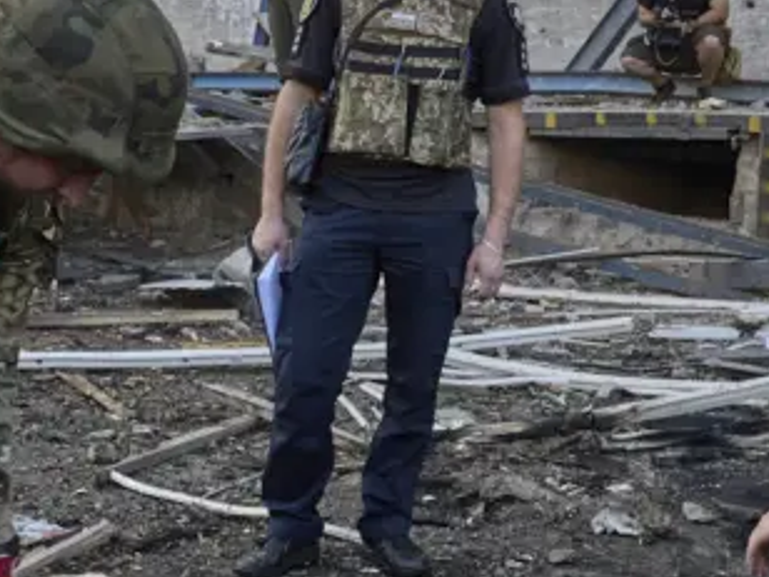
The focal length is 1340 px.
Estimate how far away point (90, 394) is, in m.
5.957
